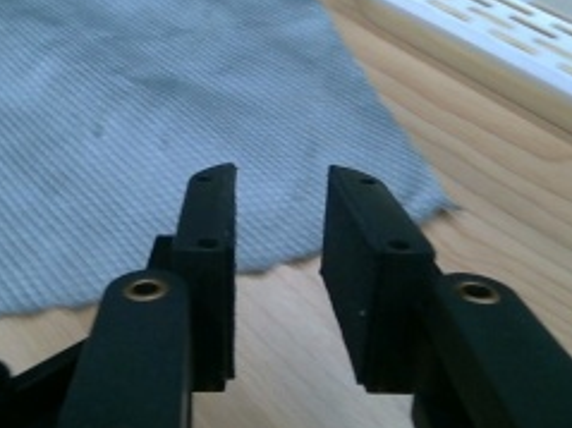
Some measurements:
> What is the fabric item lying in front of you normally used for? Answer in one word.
Wiping
> How far from the camera would you say the spot at (424, 383) is? Round it. Answer in a sentence.
The range from the camera to the spot at (424, 383) is 8 cm.
> Is the spot at (319, 383) nearer the camera than the spot at (453, 367) is?
no
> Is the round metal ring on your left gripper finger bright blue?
No, it's brass-coloured.
> What distance separates the rack at (558, 37) from the camera? Round it. Answer in a sentence.
Looking through the camera, the rack at (558, 37) is about 23 cm away.
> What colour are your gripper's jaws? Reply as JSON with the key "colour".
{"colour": "black"}
